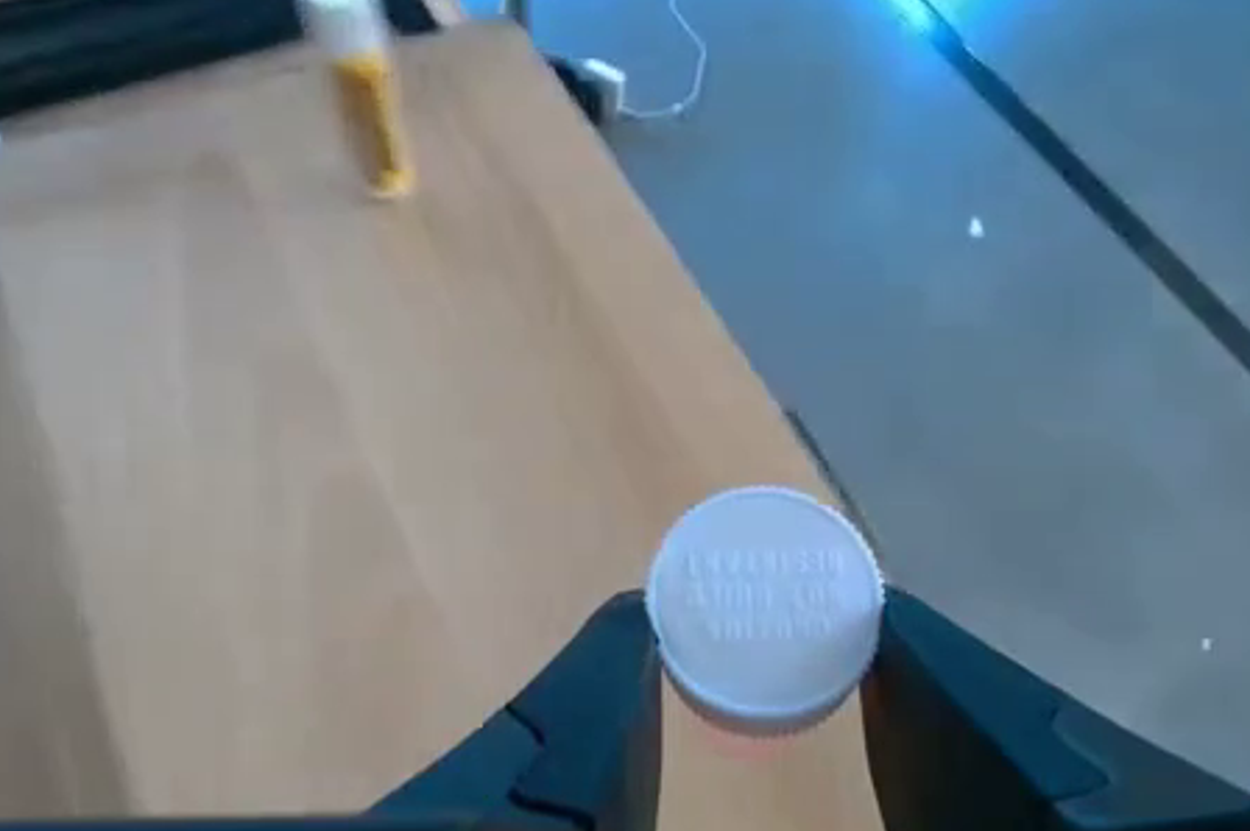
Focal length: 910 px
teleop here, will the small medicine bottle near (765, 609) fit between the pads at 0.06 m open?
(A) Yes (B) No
A
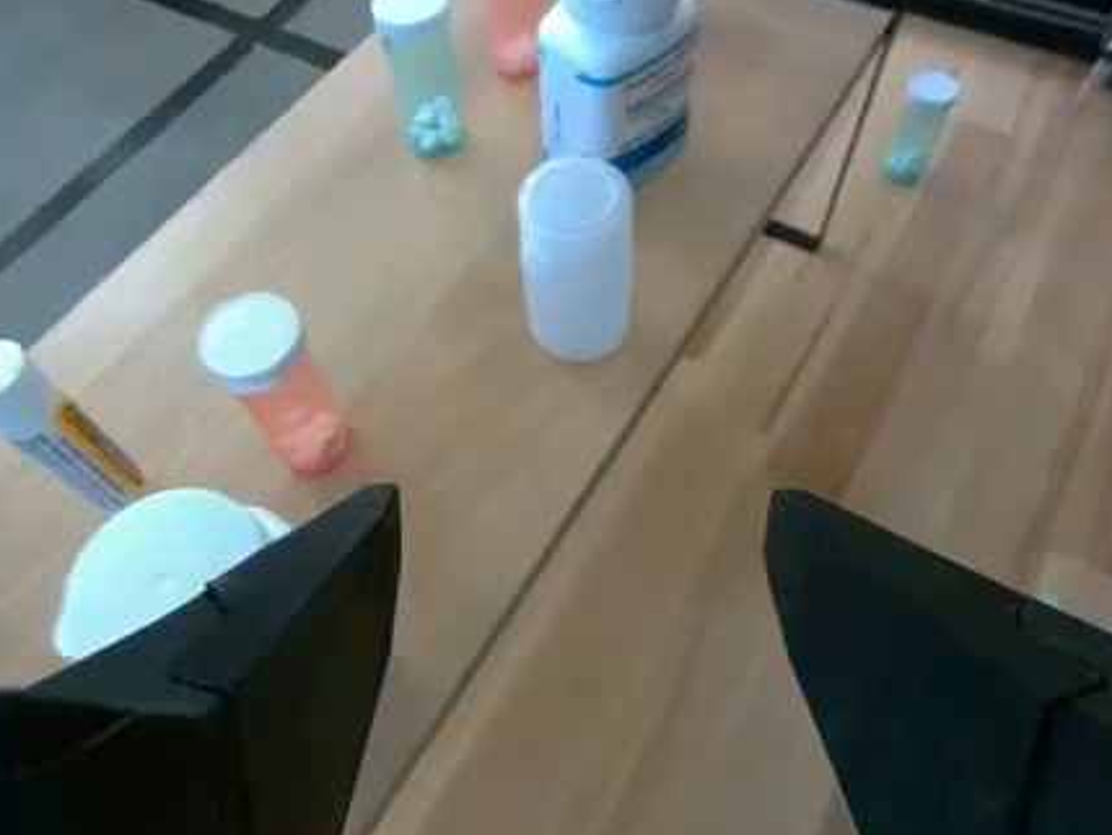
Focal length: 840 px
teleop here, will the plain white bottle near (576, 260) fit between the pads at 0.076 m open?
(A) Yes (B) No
A
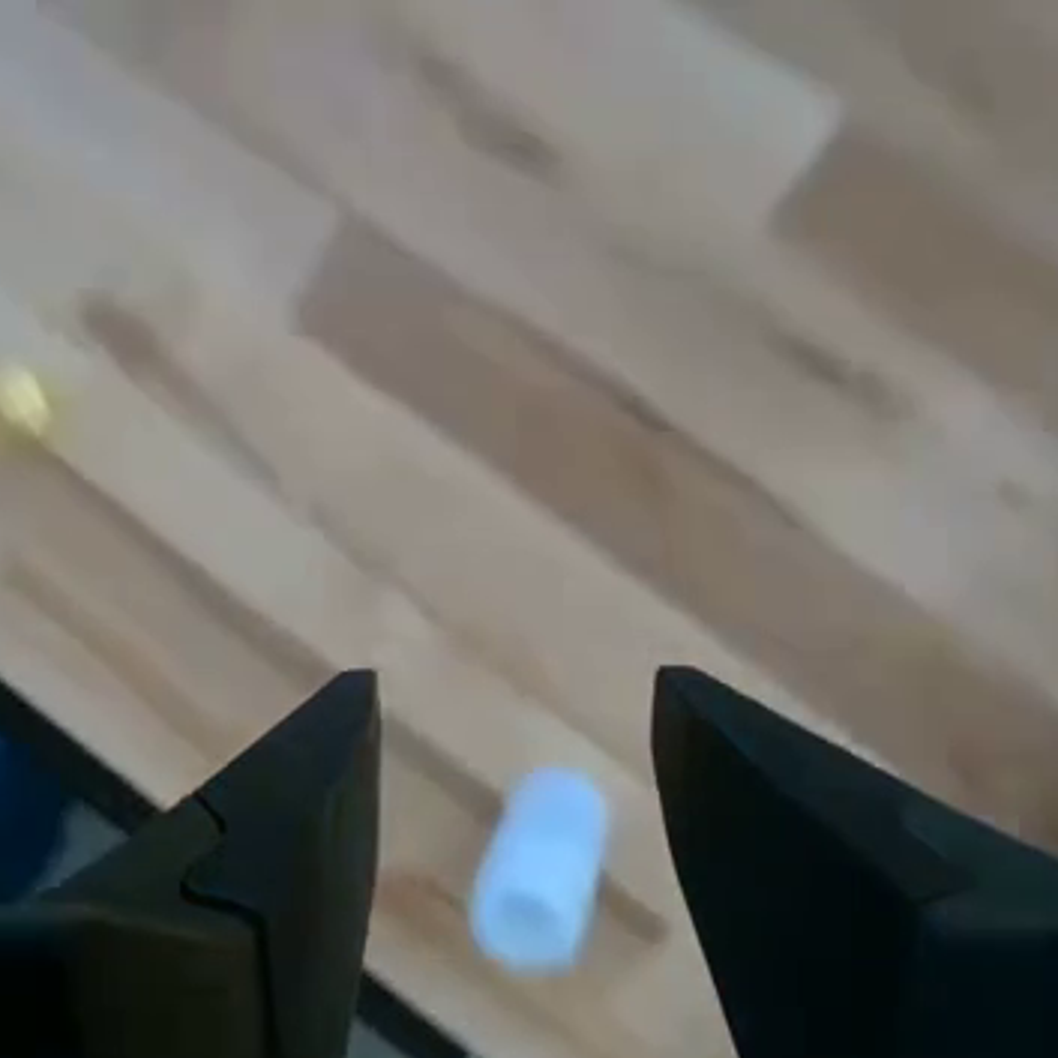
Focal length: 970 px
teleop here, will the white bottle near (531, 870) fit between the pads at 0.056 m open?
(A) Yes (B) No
A
